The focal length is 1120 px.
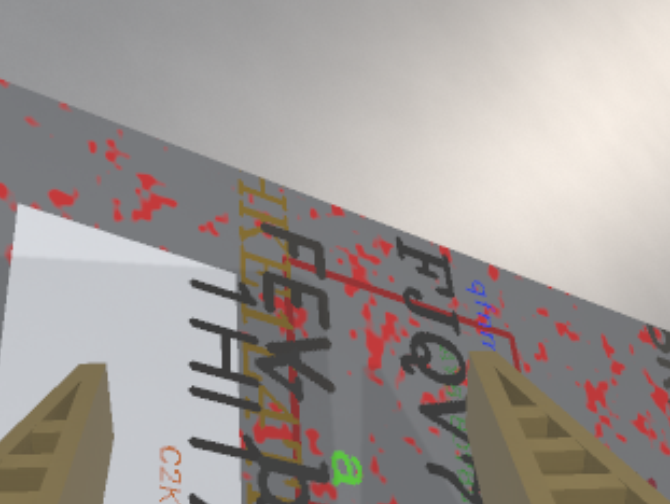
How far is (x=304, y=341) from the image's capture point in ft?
0.753

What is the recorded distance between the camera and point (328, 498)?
0.212m

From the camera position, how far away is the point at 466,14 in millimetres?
346

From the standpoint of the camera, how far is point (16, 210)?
7.97 inches

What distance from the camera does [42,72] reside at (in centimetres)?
22.6

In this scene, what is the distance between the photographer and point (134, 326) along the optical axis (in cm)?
20.5

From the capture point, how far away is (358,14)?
0.309m

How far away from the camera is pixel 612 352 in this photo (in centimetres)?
29.5

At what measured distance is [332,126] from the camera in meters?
0.276

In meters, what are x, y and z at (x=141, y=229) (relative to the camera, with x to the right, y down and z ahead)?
(-0.038, -0.004, 0.218)

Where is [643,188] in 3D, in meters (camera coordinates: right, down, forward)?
(0.097, -0.020, 0.355)
